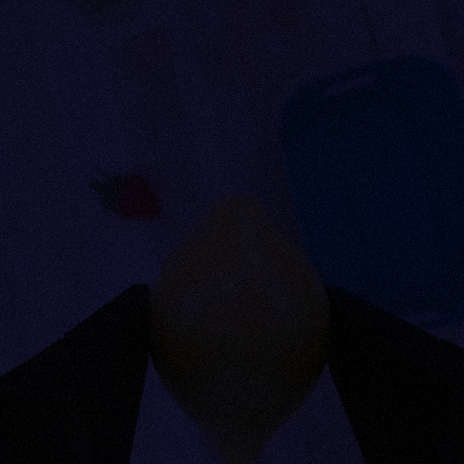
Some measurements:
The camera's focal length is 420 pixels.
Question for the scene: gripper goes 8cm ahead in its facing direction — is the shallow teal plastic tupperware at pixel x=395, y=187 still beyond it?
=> yes
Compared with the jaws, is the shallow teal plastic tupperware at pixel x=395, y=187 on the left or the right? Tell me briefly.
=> Pretty sure it's right.
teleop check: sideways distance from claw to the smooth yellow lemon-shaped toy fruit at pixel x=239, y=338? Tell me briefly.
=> 0.3cm left or so.
